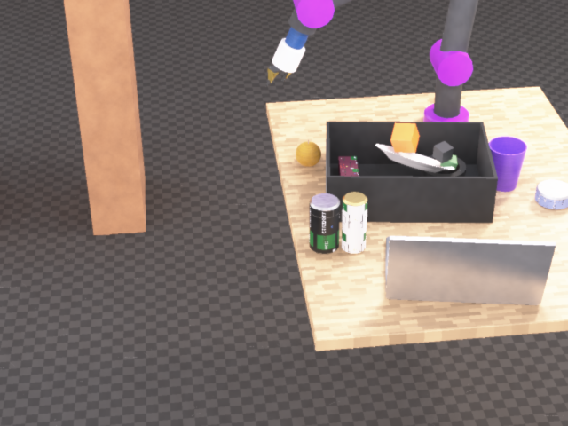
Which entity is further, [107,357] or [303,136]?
[107,357]

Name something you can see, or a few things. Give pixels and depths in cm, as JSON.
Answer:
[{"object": "block", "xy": [405, 138], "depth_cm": 257.6}]

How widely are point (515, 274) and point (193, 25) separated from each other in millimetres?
3405

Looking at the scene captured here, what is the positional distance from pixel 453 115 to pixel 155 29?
8.883ft

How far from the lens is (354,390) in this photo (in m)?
3.162

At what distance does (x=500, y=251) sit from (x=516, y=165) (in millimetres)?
497

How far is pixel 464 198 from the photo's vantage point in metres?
2.469

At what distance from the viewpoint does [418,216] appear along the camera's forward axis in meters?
2.499

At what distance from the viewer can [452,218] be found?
98.46 inches

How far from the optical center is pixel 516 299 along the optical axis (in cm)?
224.2

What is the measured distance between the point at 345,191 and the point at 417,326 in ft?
1.323

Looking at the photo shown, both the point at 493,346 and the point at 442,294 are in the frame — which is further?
the point at 493,346

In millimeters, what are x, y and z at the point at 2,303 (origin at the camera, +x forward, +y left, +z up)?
(3512, 902, -291)

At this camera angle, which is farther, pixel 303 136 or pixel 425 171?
pixel 303 136

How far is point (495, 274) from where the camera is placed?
2.182 m

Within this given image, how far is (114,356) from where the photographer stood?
3.297m

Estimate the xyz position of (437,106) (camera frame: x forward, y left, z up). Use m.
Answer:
(2.843, -0.399, 0.275)

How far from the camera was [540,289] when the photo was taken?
221.1 centimetres
